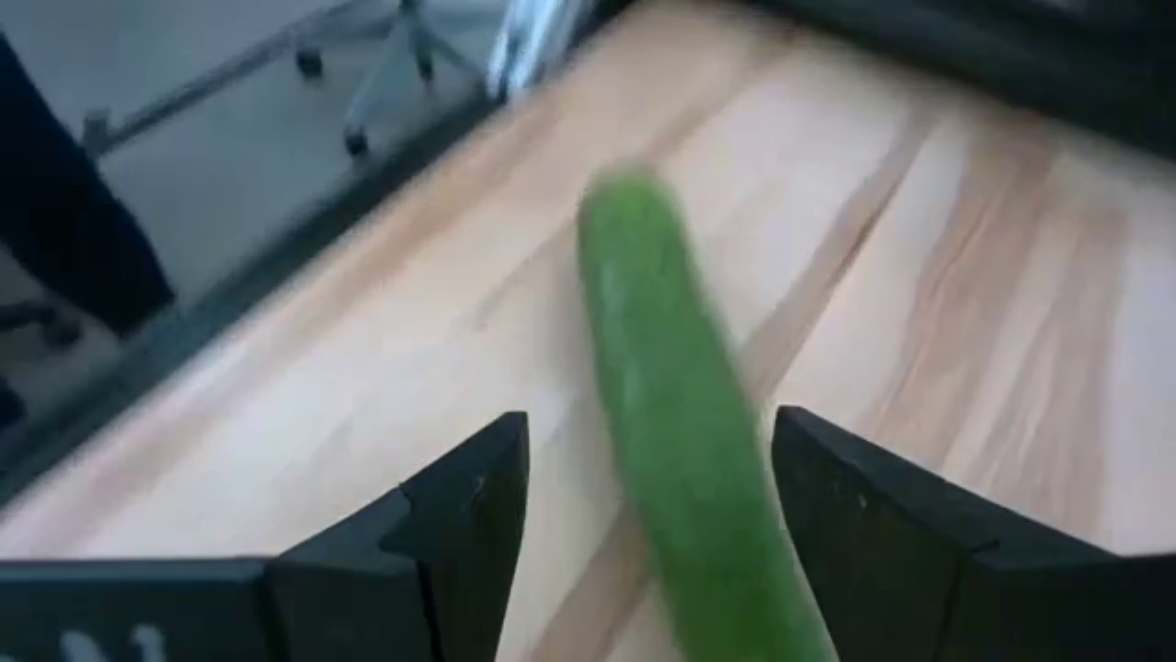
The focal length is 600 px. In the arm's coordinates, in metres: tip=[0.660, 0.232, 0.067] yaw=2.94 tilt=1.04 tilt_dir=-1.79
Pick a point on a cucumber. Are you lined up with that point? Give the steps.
Cucumber: at (666, 414)
Spot straight below the gripper: (636, 492)
Gap right in the image ≈ 0.007 m
Gap up in the image ≈ 0.016 m
Image right, in the arm's axes = (cos(yaw), sin(yaw)) = (cos(2.94), sin(2.94)) = (-0.980, 0.200)
Image up, in the arm's axes = (-sin(yaw), cos(yaw)) = (-0.200, -0.980)
Move = gap right × image right + gap up × image up = 0.007 × (-0.980, 0.200) + 0.016 × (-0.200, -0.980) = (-0.010, -0.014) m
Goal = tip + move = (0.660, 0.232) + (-0.010, -0.014) = (0.650, 0.218) m
Length of the move = √((-0.010)² + (-0.014)²) = 0.017 m
Lined up (within 0.02 m)? 0.017 < 0.02, so yes
